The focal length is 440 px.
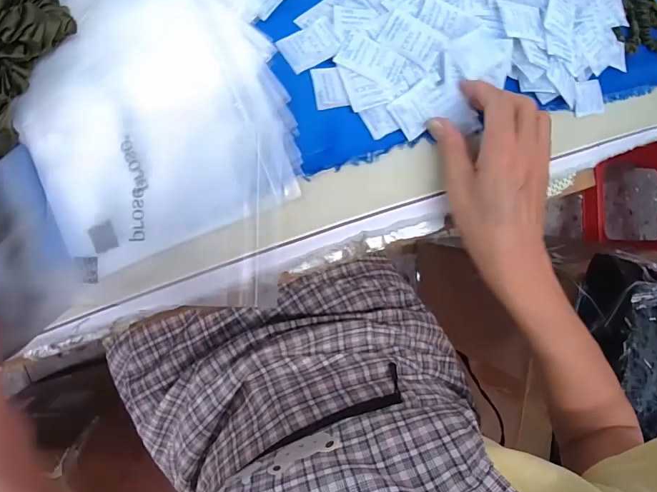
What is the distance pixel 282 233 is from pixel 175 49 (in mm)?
169

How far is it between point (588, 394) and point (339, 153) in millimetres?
289

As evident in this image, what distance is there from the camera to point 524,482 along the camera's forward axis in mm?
224

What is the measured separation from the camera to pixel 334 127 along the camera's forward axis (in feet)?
1.083

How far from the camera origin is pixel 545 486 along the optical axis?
21.6 cm

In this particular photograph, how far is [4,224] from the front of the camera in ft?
0.612

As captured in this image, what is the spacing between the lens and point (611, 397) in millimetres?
310

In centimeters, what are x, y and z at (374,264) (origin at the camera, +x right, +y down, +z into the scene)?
(5.4, 2.2, 51.7)

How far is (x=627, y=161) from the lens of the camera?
1.252m

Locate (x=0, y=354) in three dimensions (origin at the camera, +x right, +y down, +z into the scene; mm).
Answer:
(-176, 55, 183)

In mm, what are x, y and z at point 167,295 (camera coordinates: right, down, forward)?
(-122, 36, 316)

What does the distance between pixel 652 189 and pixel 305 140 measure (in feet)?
4.965

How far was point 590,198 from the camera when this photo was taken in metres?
1.009

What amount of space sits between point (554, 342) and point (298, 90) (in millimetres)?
278

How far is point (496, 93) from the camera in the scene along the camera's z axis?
0.288 meters

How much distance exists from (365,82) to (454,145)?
0.266 feet

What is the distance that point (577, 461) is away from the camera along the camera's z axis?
35.2 cm
